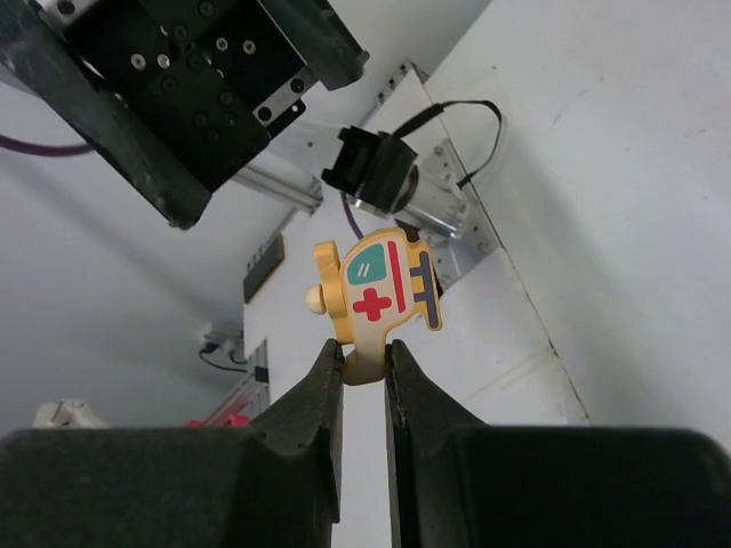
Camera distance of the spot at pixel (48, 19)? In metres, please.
0.163 metres

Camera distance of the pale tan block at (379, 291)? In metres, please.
0.130 metres

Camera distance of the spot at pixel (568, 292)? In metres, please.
0.402 metres

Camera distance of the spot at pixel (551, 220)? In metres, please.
0.438 metres

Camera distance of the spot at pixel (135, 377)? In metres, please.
1.349 metres

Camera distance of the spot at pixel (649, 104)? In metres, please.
0.390 metres

